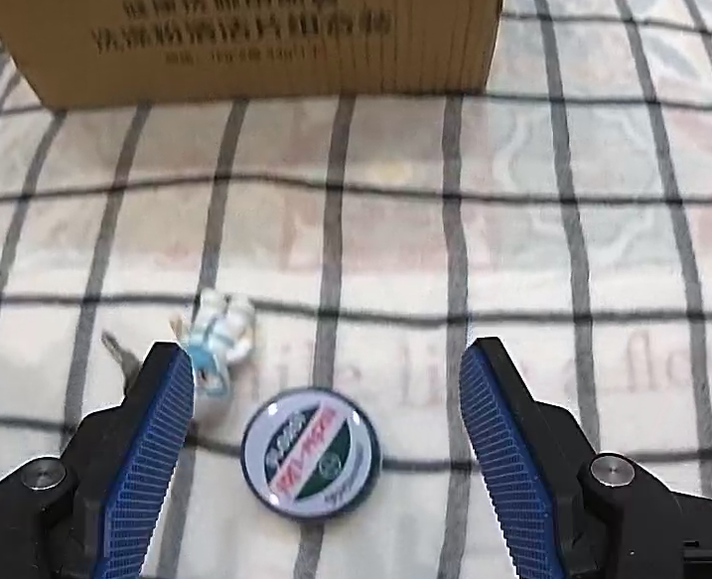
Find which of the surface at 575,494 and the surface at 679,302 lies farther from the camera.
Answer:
The surface at 679,302 lies farther out.
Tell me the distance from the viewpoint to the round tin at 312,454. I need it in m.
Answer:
Its depth is about 0.207 m.
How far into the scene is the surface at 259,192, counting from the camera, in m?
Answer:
Looks like 0.268 m.
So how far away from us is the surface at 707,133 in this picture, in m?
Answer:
The camera is 0.268 m from the surface at 707,133.
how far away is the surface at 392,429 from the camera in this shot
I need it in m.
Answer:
I'd say 0.227 m.
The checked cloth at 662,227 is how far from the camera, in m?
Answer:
The checked cloth at 662,227 sits about 0.251 m away.
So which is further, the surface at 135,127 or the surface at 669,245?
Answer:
It would be the surface at 135,127.
